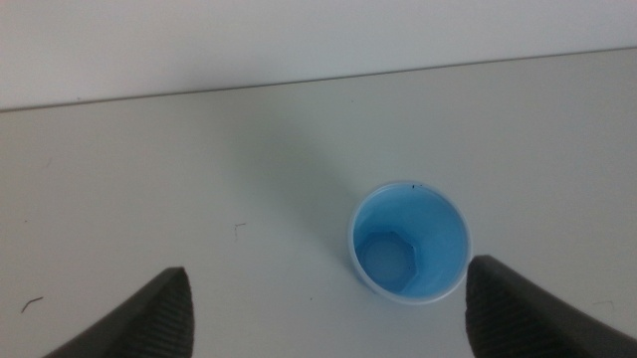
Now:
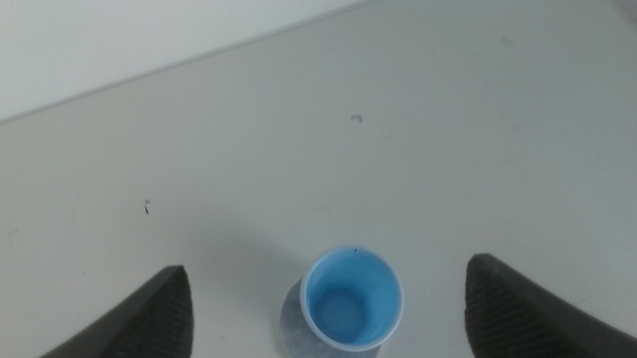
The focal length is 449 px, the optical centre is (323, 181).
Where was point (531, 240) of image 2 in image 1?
out of view
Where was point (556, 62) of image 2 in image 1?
out of view
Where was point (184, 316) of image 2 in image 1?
on the gripper
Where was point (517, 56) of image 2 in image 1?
out of view
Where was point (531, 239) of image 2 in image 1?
out of view
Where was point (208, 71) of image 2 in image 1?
[480, 70]
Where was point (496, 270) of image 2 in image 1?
on the gripper
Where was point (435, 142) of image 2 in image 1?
out of view
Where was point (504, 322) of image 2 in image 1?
on the gripper
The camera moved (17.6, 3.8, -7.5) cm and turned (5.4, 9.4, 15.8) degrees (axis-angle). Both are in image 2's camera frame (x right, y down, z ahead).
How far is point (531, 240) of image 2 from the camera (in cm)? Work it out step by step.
Same point in image 1: out of view, so can't triangulate
Estimated depth ≈ 44.1 cm
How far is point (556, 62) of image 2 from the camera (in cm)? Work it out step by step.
Same point in image 1: out of view, so can't triangulate
Estimated depth ≈ 56.5 cm
